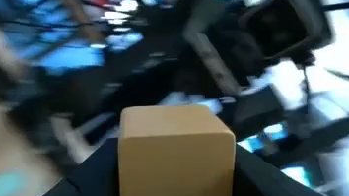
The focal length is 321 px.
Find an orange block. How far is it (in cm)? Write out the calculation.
Pixel: (175, 169)
Endpoints: (118, 173), (234, 169)
Size in pixels = √((234 − 118)² + (173 − 169)²) = 116 px
True size ≈ 2.9 cm
Distance from the camera = focal length × true size ÷ size in pixels = 321 × 2.9 ÷ 116 = 8.0 cm
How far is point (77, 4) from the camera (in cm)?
224.2
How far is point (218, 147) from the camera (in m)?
0.077
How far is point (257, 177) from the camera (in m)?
0.074
